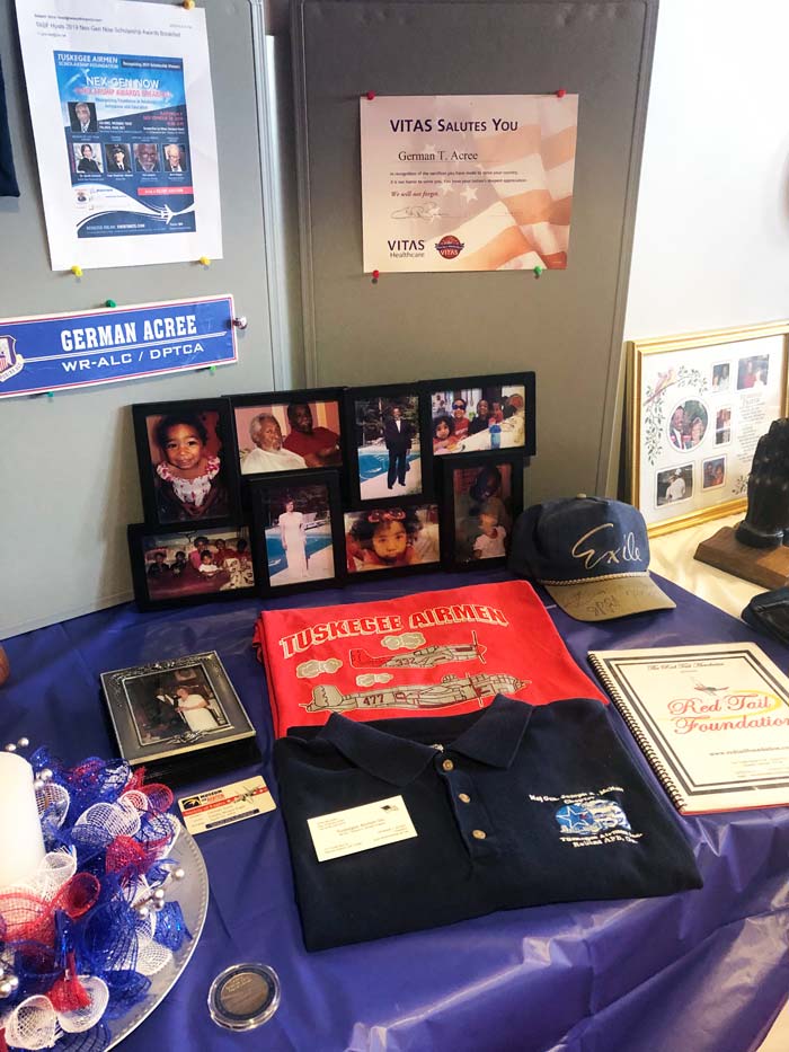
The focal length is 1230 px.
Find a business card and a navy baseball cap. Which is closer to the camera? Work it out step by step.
Business card: at (361, 828), depth ≈ 117.5 cm
Navy baseball cap: at (588, 557), depth ≈ 154.5 cm
Comparison: 117.5 < 154.5
Closer: business card
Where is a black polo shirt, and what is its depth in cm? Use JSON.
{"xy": [473, 816], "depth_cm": 118.2}
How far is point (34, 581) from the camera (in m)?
1.462
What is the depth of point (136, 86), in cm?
133.6
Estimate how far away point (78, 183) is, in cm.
133.5
